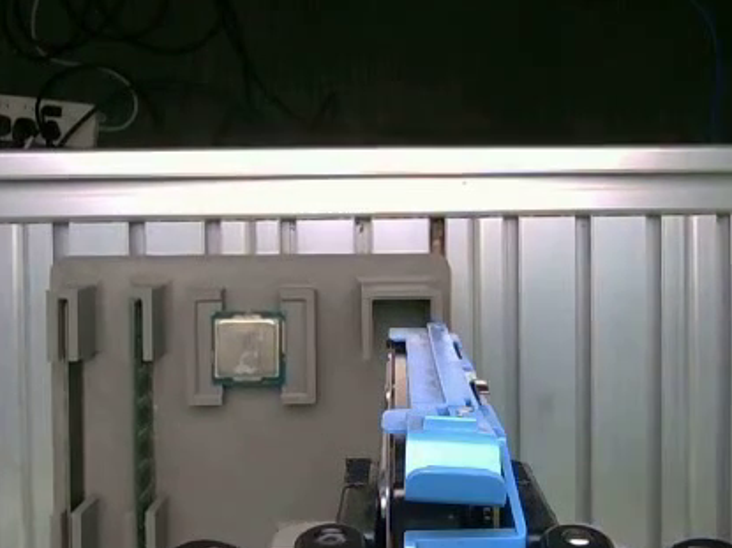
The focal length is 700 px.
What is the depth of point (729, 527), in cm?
38.7
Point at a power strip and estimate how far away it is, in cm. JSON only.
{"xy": [0, 120], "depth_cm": 116.5}
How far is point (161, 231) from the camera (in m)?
0.37
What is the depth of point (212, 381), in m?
0.35
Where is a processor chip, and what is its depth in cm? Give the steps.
Position in the image: (247, 339)
Edges: (248, 314), (248, 383)
Apparent size = 383 − 314 = 69 px
True size ≈ 3.5 cm
Depth = focal length × true size ÷ apparent size = 700 × 3.5 ÷ 69 = 35.5 cm
